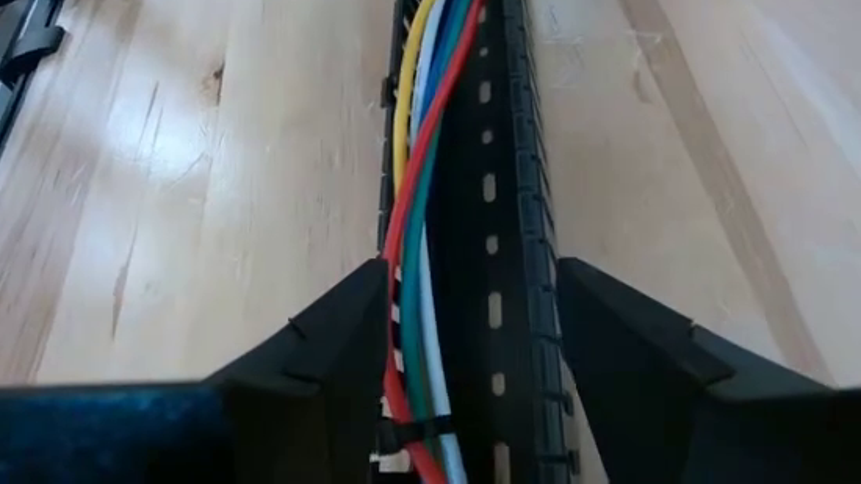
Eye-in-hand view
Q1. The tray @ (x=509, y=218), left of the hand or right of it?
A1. right

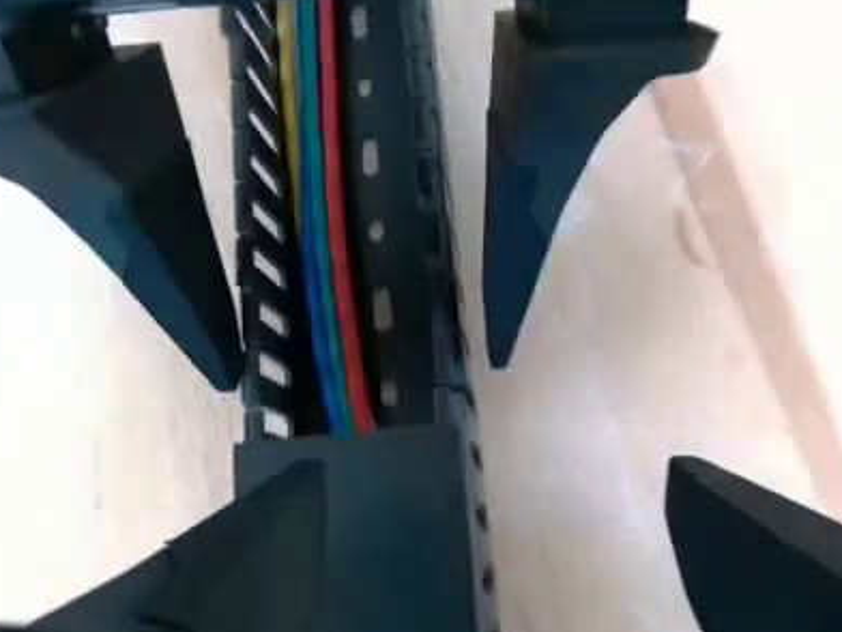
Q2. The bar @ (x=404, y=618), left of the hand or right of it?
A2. left

